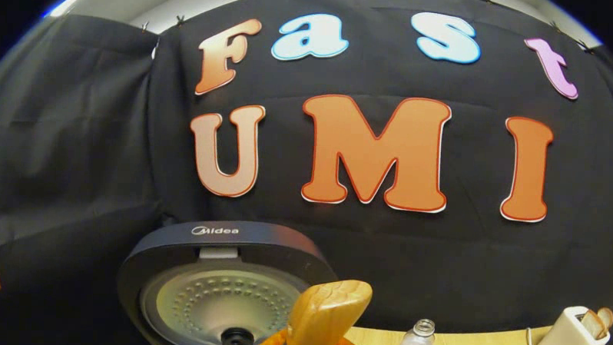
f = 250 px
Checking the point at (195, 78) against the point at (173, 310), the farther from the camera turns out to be the point at (195, 78).
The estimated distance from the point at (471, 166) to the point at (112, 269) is 1141mm.
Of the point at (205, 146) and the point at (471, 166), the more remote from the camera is the point at (205, 146).
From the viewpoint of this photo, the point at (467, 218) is 493mm away.
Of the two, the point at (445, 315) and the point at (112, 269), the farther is the point at (112, 269).
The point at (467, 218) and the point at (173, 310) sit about 612mm from each other.
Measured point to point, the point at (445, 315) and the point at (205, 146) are 933mm apart.
